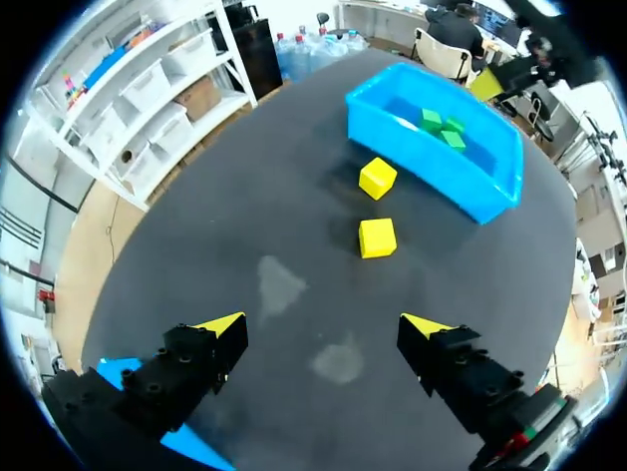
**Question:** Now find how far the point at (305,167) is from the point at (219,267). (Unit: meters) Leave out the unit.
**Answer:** 0.164

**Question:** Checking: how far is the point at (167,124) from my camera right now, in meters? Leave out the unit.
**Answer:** 0.918

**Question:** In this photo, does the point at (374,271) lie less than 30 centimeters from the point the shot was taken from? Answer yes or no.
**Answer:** yes

